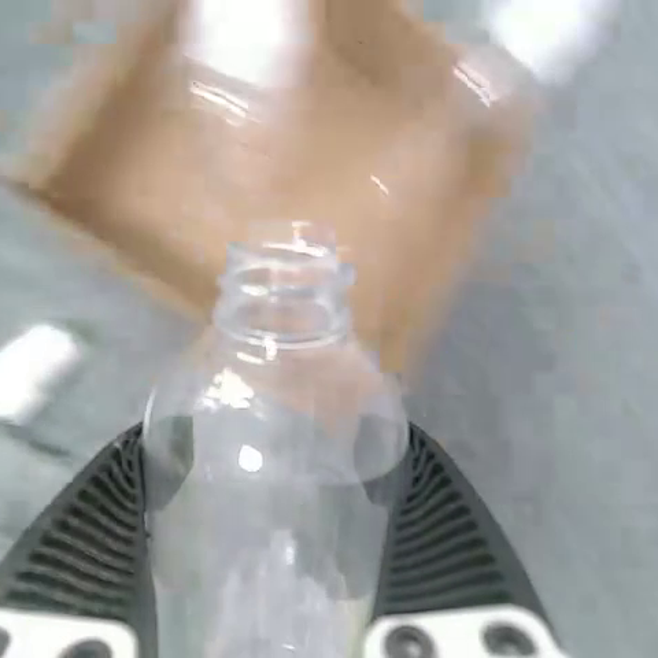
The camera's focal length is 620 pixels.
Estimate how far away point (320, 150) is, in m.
0.30
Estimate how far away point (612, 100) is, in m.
0.34
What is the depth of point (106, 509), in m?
0.10
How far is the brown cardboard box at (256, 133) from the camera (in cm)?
29.2
